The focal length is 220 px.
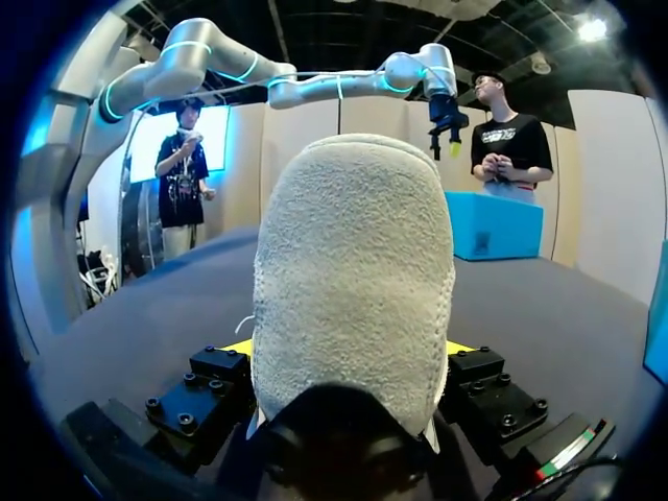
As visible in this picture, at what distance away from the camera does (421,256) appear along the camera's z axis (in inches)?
2.52

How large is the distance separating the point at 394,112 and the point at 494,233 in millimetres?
1727

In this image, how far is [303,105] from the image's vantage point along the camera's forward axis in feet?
4.94

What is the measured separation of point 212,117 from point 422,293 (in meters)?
2.30

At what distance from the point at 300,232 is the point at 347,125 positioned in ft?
5.74

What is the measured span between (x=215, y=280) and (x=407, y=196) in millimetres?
316

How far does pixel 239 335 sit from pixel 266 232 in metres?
0.14

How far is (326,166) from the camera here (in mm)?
66

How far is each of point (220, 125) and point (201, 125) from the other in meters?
0.19

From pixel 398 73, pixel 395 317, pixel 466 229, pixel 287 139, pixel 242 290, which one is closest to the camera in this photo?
pixel 395 317

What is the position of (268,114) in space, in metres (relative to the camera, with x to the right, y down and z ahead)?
(-0.737, -1.325, 1.630)

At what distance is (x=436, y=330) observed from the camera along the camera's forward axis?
0.200 feet

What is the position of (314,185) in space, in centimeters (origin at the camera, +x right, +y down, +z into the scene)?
(-1.0, -2.2, 6.6)

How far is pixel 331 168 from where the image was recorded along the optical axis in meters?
0.07

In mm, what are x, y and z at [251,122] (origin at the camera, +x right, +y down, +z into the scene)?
(-911, -1261, 1633)

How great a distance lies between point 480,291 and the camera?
0.26 m

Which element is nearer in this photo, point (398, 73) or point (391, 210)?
point (391, 210)

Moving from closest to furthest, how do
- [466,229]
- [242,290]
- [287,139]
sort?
[242,290] → [466,229] → [287,139]

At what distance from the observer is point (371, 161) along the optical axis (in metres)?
0.07

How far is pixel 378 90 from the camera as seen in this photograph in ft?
1.79

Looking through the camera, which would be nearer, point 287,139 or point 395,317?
point 395,317

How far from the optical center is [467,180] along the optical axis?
1.71m

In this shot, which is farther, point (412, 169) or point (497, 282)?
point (497, 282)
